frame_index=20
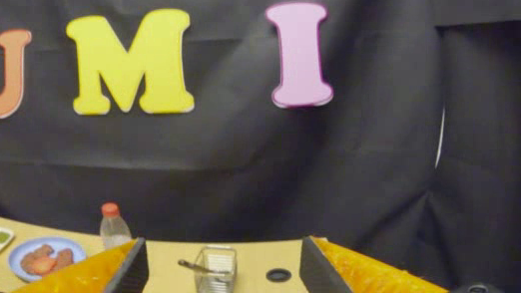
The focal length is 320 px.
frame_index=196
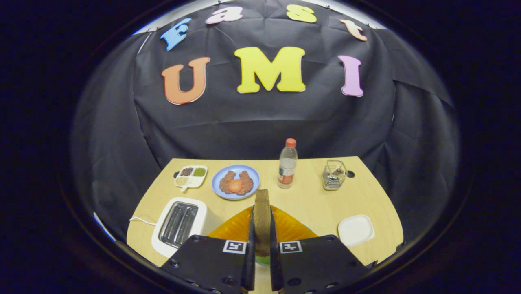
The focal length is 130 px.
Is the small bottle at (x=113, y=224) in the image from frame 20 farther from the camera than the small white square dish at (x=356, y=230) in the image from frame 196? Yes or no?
Yes
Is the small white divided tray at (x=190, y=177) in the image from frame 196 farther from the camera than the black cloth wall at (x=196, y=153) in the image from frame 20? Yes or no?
No
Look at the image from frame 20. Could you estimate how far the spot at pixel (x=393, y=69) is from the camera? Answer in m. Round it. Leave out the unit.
0.83
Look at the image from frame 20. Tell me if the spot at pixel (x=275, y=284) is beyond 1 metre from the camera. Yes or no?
No
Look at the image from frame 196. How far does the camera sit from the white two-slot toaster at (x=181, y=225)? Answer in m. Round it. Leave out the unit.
0.20
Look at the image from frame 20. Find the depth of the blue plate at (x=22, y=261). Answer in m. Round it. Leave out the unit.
0.56
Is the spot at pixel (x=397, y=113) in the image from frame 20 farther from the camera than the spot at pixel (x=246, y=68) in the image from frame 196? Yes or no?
Yes
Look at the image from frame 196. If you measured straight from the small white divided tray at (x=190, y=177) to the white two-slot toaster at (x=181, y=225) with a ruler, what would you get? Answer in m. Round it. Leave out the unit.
0.36
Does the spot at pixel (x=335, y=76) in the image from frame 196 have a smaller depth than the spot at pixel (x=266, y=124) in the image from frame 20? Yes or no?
Yes
